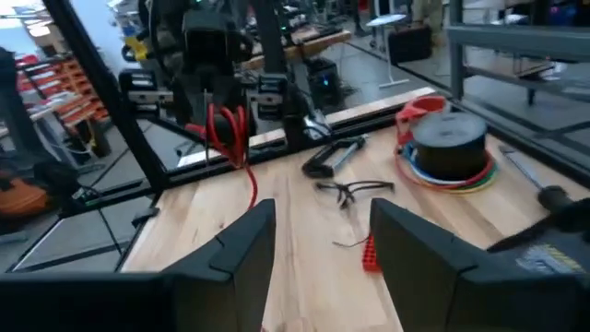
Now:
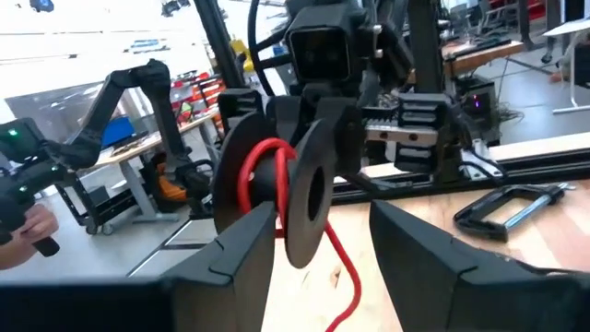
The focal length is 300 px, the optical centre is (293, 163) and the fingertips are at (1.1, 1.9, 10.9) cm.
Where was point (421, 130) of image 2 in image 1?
[272, 95]
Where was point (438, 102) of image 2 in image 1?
[280, 79]
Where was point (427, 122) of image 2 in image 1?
[275, 90]
